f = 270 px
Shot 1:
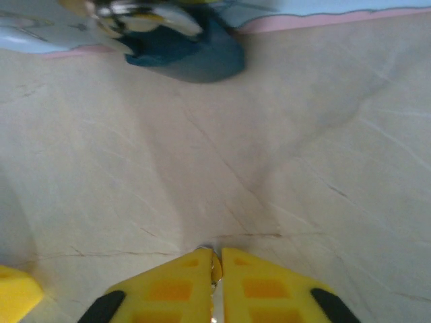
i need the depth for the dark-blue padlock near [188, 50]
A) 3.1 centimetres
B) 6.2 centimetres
B
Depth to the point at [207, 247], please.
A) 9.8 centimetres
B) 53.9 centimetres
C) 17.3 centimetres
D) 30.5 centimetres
A
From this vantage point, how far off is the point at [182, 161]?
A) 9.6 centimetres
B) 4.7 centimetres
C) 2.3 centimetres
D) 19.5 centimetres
A
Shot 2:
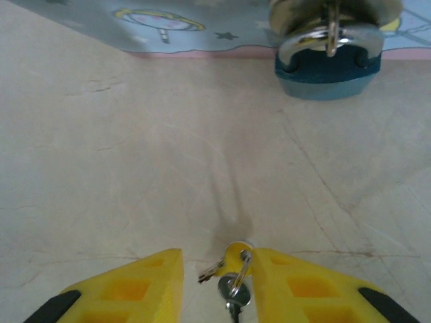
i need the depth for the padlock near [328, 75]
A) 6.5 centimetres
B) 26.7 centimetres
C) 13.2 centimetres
A
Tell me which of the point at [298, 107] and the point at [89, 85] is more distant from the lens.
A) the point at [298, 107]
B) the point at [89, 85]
B
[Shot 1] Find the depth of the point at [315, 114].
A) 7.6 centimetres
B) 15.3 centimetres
A
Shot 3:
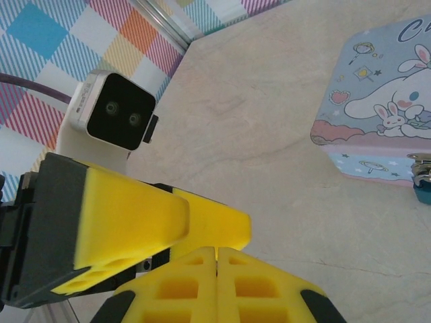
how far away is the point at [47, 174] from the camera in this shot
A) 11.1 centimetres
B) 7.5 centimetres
A
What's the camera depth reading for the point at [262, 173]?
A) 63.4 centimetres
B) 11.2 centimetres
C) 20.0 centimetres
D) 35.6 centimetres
D
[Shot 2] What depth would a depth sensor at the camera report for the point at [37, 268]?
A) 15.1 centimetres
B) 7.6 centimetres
A
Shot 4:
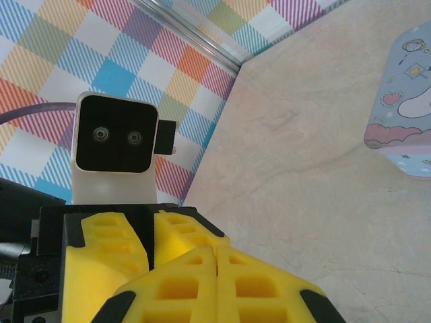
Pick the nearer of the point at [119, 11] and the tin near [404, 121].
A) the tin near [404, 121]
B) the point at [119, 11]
A
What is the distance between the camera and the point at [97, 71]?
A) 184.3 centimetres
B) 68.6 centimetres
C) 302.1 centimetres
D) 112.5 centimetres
B
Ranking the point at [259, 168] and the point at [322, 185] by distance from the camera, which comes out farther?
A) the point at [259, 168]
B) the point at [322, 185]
A
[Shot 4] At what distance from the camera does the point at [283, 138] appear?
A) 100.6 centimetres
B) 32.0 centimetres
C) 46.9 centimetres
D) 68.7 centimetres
C
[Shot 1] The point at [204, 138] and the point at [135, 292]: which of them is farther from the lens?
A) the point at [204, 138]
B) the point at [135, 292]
A
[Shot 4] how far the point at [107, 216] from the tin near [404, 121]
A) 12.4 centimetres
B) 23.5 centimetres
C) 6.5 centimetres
B
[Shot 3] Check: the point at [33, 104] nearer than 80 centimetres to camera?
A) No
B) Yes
B
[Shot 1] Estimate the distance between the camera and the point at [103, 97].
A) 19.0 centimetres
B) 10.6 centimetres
B
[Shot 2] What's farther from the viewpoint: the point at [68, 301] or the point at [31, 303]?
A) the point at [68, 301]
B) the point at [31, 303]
B
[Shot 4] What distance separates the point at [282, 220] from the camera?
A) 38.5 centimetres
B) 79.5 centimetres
A
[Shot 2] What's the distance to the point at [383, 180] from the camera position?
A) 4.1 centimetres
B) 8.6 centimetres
B
